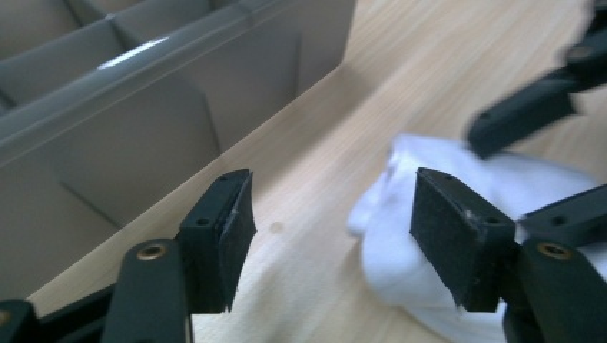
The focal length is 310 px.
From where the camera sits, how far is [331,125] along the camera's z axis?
18.8 centimetres

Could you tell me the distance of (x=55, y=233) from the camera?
0.115 metres

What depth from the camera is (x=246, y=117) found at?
16.5 centimetres

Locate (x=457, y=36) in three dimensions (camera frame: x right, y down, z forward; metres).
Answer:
(0.121, -0.107, 0.244)

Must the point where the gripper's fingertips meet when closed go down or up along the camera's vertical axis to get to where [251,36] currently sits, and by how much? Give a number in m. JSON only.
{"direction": "up", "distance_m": 0.062}

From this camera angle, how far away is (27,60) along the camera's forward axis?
139 mm

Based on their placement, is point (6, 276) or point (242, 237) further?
point (6, 276)

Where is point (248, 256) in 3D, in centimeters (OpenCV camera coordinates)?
(-2.6, 3.9, 14.3)

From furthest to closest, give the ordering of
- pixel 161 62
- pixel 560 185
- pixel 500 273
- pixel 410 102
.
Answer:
pixel 410 102 → pixel 560 185 → pixel 161 62 → pixel 500 273

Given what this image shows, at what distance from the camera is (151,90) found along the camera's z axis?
0.105 metres

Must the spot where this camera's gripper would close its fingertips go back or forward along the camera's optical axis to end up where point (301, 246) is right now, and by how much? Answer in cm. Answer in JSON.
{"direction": "forward", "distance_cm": 3.4}

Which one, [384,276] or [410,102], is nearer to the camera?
[384,276]

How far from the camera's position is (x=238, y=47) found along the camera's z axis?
12.4 centimetres

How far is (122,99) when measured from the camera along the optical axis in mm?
92

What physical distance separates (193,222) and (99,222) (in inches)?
3.40

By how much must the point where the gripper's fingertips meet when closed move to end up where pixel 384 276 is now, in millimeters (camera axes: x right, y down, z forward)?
(20, 31, 1)

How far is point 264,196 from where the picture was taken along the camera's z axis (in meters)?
0.160

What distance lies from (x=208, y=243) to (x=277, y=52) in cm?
10.7

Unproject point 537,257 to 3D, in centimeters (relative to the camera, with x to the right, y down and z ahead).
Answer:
(4.6, 1.7, 6.0)

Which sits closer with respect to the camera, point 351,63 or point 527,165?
point 527,165

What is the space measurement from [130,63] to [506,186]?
0.129 metres

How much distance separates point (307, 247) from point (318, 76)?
0.368 ft

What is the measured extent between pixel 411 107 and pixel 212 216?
0.536 feet

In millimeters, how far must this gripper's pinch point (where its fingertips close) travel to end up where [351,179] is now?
57

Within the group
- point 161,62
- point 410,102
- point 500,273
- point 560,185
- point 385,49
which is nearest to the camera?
point 500,273

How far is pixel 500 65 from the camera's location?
22.7cm

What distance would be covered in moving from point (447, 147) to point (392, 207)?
3.8 centimetres
